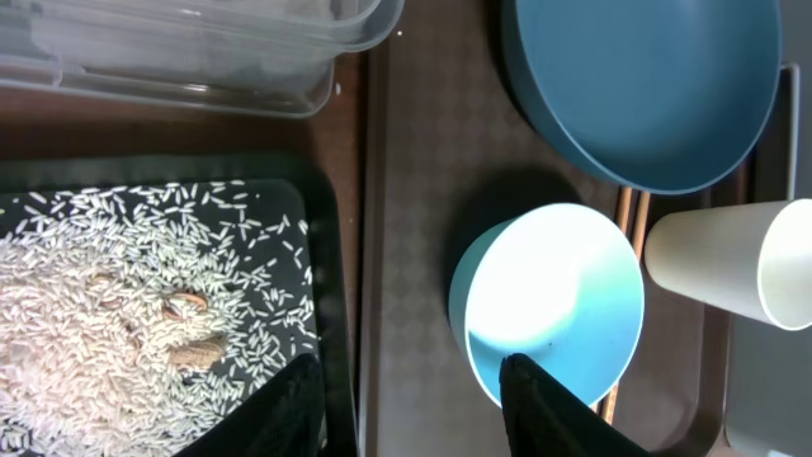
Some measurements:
### i need the depth for the black tray near column 283, row 173
approximately 21.2 cm

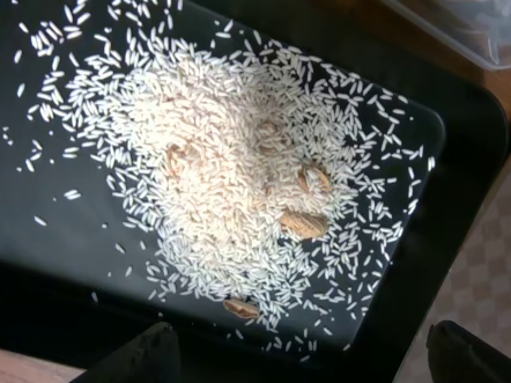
### i need the depth for the black tray near column 16, row 310
approximately 18.3 cm

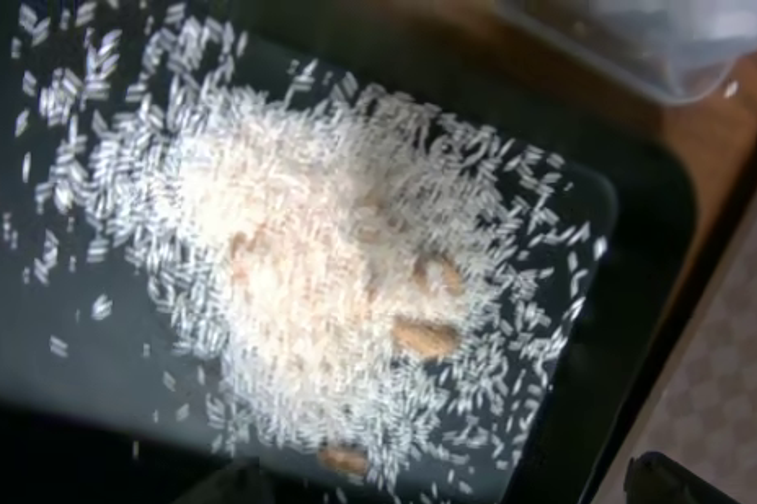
### i need the depth for the black tray near column 77, row 491
approximately 18.7 cm

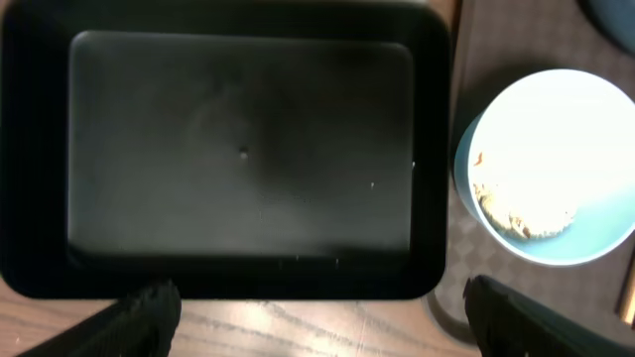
### i need the depth for the shallow black tray near column 50, row 271
approximately 21.3 cm

